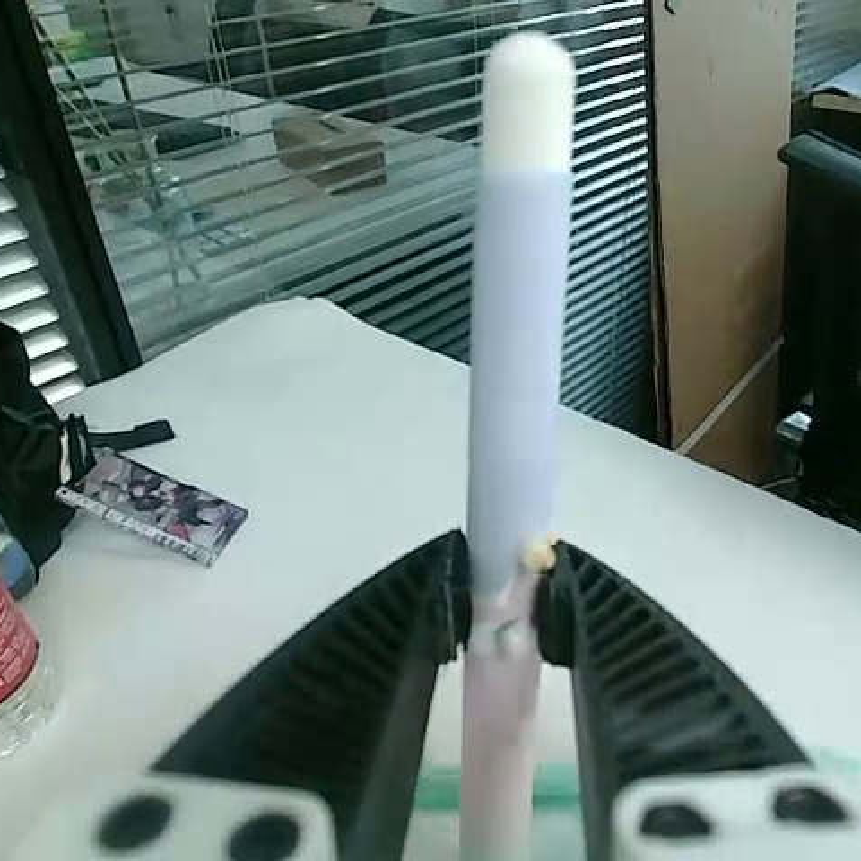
(1) Please determine how far apart the card at 151,504 and the pen at 519,289 are. In cm, please.
Solution: roughly 45.1 centimeters
(2) What's the end-to-end length of the card at 151,504 in cm?
Solution: Maybe 9.4 centimeters.
(3) Tell me how far into the scene the pen at 519,289 sits, measured from the camera. In cm, please.
Solution: It's roughly 11.7 centimeters from the lens.
(4) camera to the card at 151,504 distance pls
In cm, please.
Solution: Roughly 49.7 centimeters.
